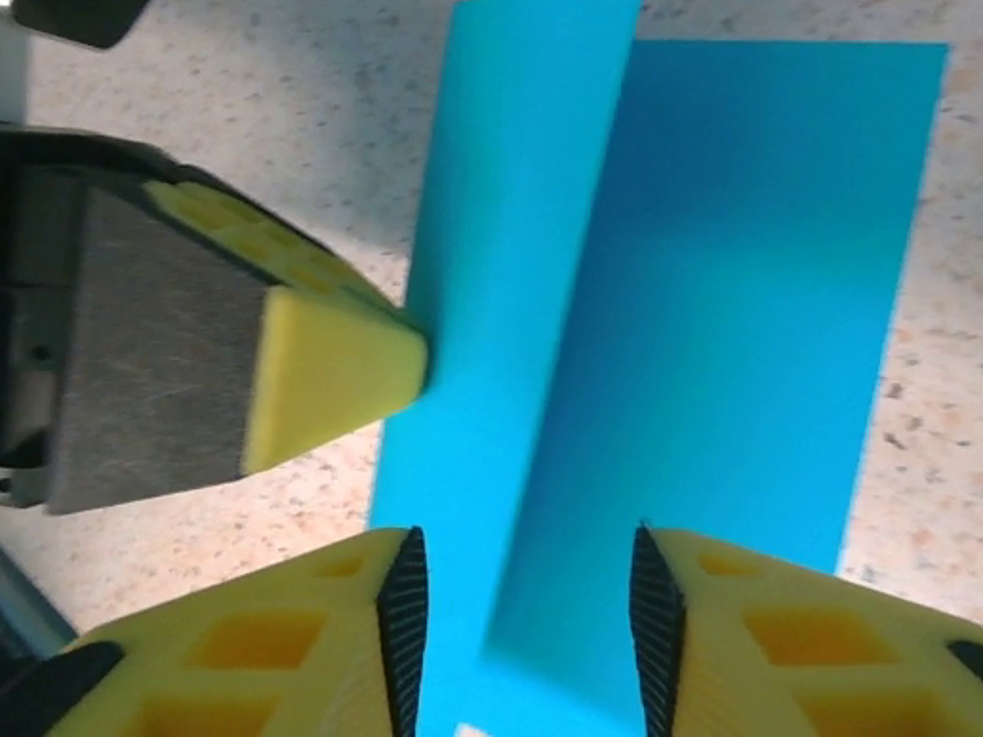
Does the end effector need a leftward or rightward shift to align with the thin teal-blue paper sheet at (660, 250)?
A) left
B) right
B
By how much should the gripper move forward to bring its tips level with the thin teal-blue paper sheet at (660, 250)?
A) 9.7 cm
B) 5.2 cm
A
